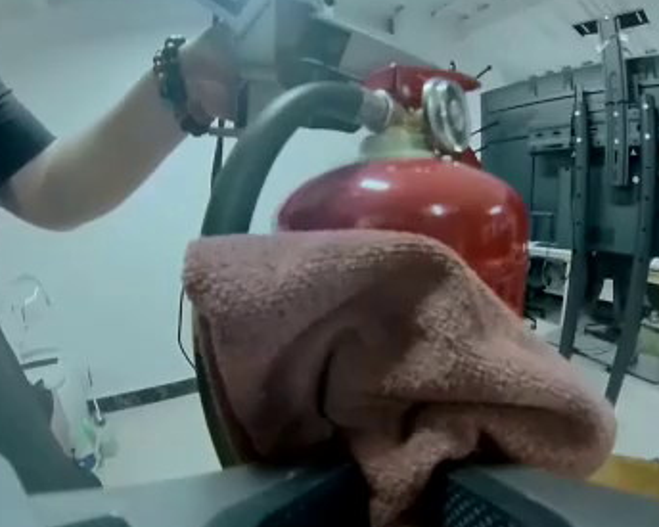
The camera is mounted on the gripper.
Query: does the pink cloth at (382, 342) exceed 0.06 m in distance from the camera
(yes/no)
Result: Yes
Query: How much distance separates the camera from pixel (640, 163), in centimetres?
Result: 53.4
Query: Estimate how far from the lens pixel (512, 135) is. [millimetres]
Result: 1021
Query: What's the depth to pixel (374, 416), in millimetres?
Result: 85
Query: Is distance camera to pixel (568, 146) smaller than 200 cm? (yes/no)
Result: Yes
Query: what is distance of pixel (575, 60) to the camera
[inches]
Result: 87.3
